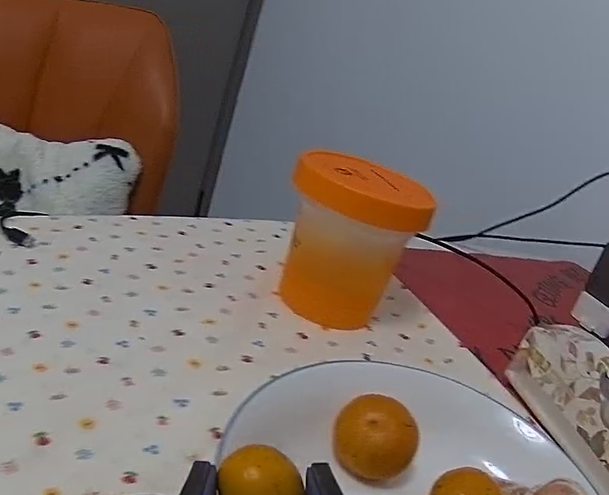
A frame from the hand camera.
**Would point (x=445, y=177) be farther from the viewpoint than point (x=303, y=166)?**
Yes.

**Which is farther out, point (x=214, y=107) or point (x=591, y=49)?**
point (x=214, y=107)

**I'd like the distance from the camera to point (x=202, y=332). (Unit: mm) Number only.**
355

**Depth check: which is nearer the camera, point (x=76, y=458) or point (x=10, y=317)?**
point (x=76, y=458)

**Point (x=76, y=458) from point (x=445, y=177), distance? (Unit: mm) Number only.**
979

